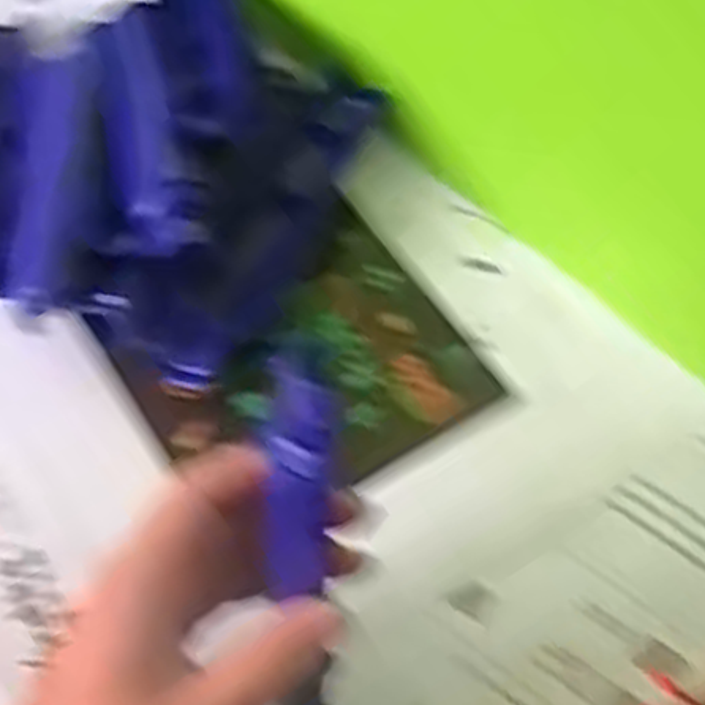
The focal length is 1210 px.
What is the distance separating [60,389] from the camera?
49.0 centimetres

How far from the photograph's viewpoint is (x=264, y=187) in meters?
0.54

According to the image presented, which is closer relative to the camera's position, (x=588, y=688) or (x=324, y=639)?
(x=324, y=639)

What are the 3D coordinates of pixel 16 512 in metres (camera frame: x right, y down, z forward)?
(-0.137, 0.065, 0.485)

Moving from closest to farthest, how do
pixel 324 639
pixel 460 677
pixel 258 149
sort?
1. pixel 324 639
2. pixel 460 677
3. pixel 258 149

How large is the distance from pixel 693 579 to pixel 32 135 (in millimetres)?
344

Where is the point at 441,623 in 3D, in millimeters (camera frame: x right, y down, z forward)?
(33, 103, 464)

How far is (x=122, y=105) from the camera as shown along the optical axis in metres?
0.53

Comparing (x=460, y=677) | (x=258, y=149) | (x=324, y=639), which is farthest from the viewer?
(x=258, y=149)

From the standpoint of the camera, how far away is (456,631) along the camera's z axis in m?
0.47

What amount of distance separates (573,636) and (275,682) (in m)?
0.15

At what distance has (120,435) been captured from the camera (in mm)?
500

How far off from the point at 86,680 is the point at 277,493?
84mm

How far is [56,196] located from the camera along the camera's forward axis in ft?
1.71

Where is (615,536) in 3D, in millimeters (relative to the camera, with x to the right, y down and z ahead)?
(104, 73, 492)

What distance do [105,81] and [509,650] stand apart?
1.002ft

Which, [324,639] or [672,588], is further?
[672,588]

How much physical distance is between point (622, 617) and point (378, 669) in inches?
3.83

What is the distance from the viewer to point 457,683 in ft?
1.51

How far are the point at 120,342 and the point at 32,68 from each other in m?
0.16

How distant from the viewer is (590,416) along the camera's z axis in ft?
1.73

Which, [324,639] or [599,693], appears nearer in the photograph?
[324,639]

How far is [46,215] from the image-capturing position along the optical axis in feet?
1.70
